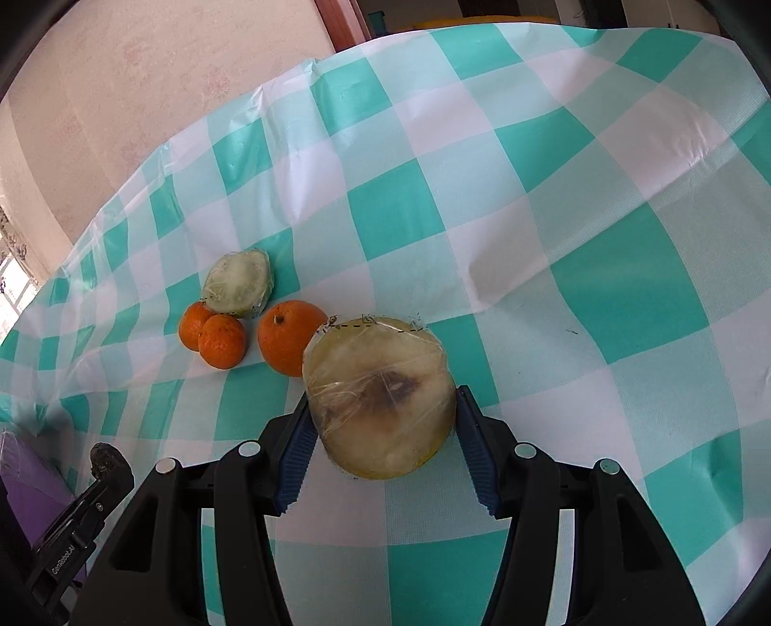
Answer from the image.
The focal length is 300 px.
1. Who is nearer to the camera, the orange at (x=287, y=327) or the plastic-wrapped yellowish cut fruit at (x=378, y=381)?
the plastic-wrapped yellowish cut fruit
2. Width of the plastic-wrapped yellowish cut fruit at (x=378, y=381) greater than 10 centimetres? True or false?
false
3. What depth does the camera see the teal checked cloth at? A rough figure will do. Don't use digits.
thirteen centimetres
